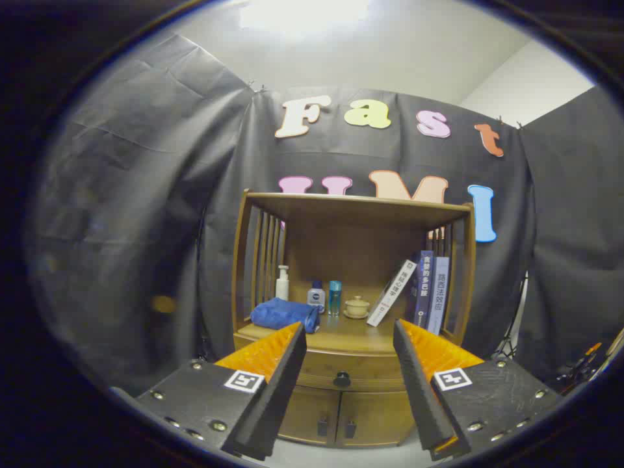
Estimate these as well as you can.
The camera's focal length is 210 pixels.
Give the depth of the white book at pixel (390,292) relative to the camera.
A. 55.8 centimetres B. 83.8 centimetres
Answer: A
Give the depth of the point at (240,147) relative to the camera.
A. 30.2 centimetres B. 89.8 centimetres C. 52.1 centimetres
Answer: B
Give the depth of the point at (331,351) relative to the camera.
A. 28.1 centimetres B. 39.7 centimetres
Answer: B
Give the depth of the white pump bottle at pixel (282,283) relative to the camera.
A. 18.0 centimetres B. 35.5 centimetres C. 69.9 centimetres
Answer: C
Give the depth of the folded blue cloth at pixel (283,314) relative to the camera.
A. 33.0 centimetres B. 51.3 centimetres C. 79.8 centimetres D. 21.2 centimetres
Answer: B
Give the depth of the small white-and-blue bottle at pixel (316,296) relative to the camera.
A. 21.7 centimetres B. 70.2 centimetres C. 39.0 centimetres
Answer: B
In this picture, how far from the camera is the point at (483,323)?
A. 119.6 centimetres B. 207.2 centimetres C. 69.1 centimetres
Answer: C
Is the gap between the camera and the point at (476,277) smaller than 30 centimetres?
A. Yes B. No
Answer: B
